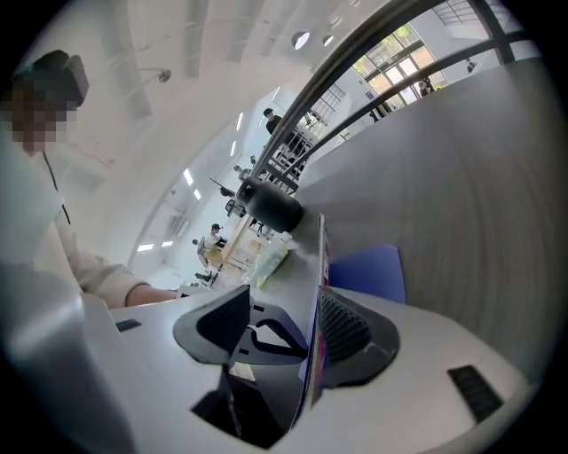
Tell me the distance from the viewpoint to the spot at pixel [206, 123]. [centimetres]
212.4 centimetres
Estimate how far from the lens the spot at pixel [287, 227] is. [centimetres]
46.0 centimetres
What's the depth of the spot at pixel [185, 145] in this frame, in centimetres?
194.8 centimetres
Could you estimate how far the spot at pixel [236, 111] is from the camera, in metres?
2.444 metres
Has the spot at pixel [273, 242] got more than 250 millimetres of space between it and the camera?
yes
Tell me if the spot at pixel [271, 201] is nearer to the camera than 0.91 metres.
yes
